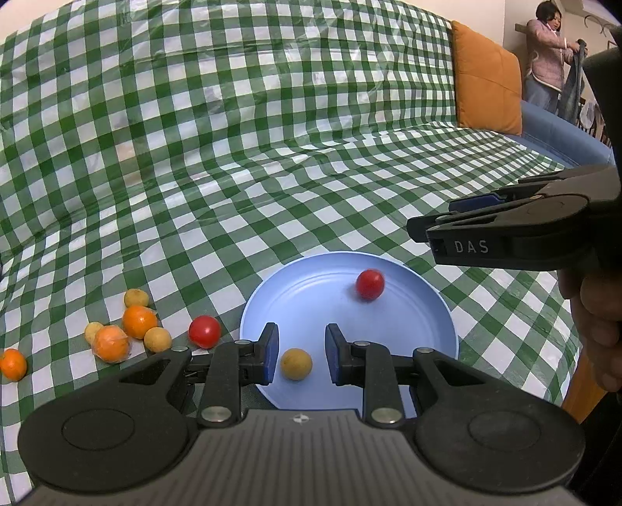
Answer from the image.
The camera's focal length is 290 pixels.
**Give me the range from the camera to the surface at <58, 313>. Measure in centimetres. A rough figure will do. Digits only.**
27

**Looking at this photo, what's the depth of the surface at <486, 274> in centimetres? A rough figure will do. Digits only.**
33

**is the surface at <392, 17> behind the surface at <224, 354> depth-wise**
Yes

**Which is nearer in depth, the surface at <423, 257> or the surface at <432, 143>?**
surface at <423, 257>

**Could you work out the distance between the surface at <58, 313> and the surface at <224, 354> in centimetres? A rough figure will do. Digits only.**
34

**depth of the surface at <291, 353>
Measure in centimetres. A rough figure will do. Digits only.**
23

